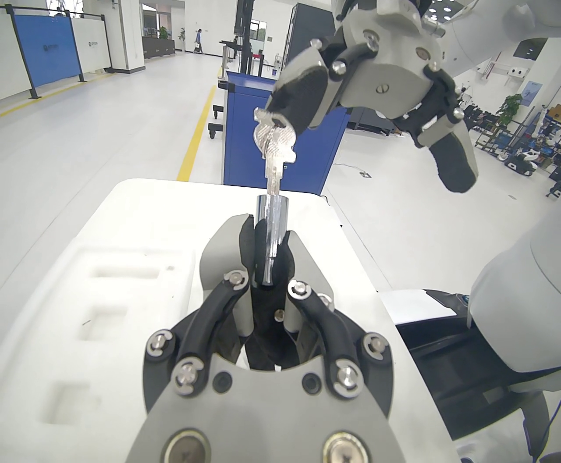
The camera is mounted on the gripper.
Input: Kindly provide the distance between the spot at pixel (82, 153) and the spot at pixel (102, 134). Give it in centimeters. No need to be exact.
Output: Approximately 47 cm.
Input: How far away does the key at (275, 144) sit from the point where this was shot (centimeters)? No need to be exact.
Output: Approximately 13 cm.
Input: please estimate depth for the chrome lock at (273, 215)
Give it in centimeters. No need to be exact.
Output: Approximately 12 cm.
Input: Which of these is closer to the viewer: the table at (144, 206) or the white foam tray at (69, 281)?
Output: The white foam tray.
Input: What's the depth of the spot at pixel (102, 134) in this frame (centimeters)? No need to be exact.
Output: Approximately 210 cm.
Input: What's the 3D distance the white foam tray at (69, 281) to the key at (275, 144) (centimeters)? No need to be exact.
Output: Approximately 37 cm.
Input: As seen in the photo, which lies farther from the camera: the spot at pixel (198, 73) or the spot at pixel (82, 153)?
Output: The spot at pixel (198, 73).
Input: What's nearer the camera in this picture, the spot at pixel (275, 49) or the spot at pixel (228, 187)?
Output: The spot at pixel (228, 187).
